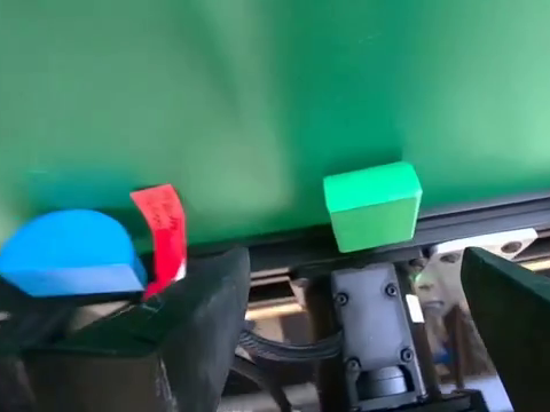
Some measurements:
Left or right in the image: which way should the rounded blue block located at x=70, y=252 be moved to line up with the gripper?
right
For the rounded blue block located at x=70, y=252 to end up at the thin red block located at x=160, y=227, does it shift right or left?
right
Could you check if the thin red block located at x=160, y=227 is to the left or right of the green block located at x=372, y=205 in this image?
left
